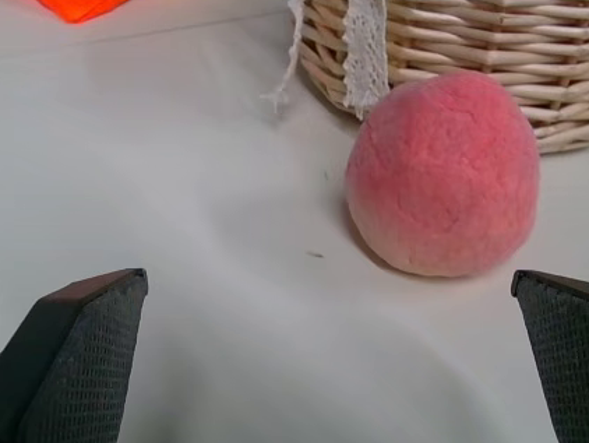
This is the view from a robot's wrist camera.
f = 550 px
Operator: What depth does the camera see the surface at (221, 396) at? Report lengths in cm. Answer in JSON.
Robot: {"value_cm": 15.6}
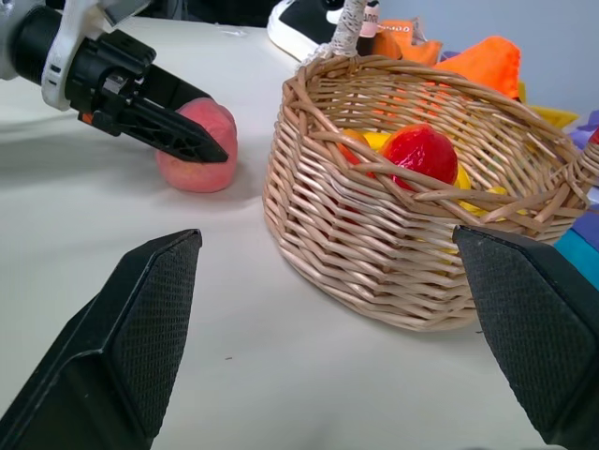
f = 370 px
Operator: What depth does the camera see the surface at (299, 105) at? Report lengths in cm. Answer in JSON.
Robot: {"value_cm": 21.0}
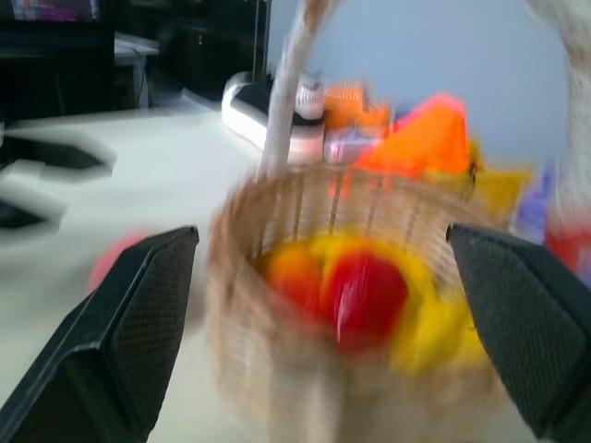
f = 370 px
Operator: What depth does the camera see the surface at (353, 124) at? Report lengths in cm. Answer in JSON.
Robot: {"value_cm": 62.1}
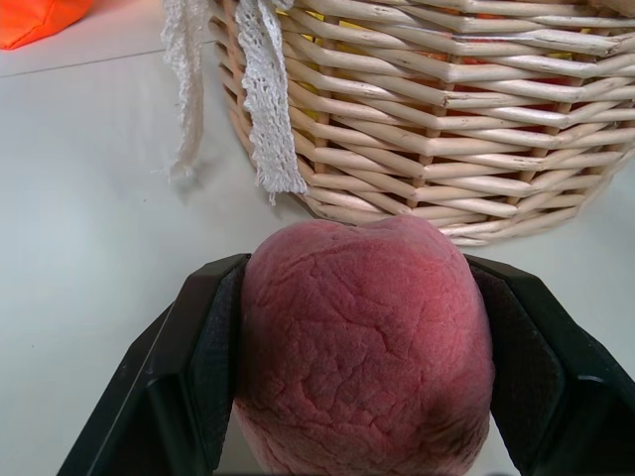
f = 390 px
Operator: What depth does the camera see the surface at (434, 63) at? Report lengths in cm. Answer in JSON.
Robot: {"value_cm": 10.0}
